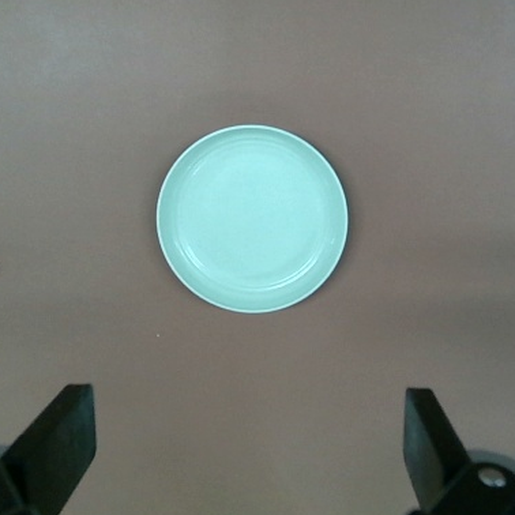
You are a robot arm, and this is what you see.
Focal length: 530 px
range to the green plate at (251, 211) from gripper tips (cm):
41
